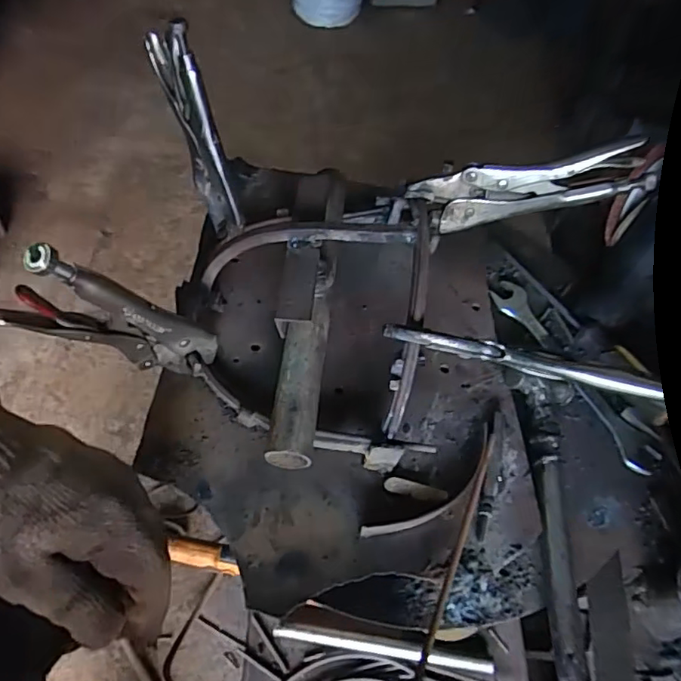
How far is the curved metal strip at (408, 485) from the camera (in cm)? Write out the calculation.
Edge pixels: (362, 526), (489, 456)
Real span ≈ 10.8 cm
Apparent span = √((489 − 362)² + (526 − 456)²) = 145 px
Focal length ≈ 570 px
Depth = focal length × real span / apparent span = 570 × 10.8 / 145 = 42.5 cm
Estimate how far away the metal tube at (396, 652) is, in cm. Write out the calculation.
Edge pixels: (280, 627), (494, 670)
Real span ≈ 24.9 cm
Apparent span = √((494 − 280)² + (670 − 627)²) = 218 px
Depth = focal length × real span / apparent span = 570 × 24.9 / 218 = 65.1 cm
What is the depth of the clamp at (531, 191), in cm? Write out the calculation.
Edge pixels: (408, 198), (640, 158)
Real span ≈ 17.7 cm
Apparent span = √((640 − 408)² + (198 − 158)²) = 235 px
Depth = focal length × real span / apparent span = 570 × 17.7 / 235 = 42.9 cm
